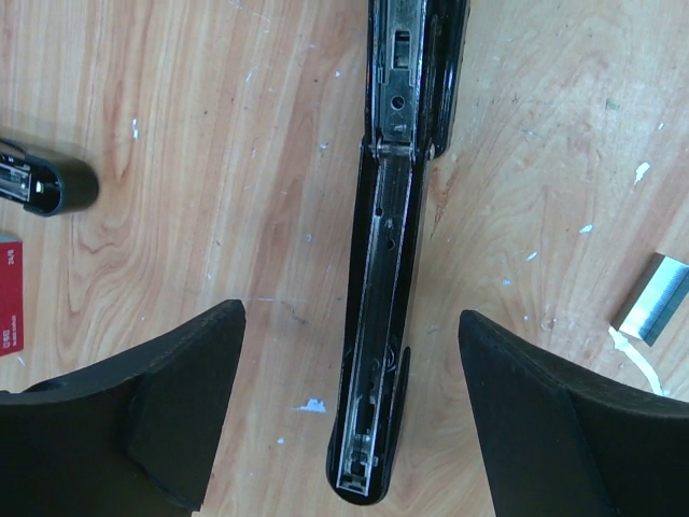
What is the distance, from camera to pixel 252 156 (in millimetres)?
189

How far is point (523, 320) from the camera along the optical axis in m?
0.167

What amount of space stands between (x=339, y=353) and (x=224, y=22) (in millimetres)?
155

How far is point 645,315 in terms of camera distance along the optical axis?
153 millimetres

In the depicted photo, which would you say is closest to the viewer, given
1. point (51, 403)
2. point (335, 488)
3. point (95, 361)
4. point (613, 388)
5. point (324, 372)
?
point (51, 403)

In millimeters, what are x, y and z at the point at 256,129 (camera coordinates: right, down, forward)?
(-42, -59, 186)

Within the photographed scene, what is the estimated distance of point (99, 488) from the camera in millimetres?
70

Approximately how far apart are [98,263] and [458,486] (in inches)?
8.37

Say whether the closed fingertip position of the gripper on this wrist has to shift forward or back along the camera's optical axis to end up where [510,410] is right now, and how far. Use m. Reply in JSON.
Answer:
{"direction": "back", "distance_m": 0.051}

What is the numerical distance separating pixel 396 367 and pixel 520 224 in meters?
0.073

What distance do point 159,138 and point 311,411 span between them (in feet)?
0.494

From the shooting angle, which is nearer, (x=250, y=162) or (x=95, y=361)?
(x=250, y=162)

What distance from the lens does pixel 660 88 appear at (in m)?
0.142

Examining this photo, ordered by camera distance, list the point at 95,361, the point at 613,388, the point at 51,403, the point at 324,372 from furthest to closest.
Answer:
the point at 95,361
the point at 324,372
the point at 613,388
the point at 51,403

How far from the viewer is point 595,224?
0.506 feet

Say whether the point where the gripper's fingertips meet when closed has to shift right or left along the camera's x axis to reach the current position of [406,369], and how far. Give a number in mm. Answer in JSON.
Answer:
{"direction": "right", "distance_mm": 24}

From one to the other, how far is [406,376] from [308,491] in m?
0.086

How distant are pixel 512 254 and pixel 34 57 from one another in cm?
25.3

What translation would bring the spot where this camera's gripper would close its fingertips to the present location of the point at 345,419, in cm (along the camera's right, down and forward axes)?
(-0.2, 4.5, 1.9)

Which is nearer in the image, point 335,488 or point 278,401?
point 335,488

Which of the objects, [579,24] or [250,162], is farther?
[250,162]

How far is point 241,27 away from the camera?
0.592 feet

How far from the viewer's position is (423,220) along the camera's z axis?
6.65 inches

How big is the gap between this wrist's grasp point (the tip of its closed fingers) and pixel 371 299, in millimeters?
11

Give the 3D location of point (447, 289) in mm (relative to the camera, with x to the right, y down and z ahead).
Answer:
(40, 11, 174)

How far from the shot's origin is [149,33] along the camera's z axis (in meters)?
0.193

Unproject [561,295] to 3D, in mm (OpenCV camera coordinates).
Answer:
(81, 13, 162)
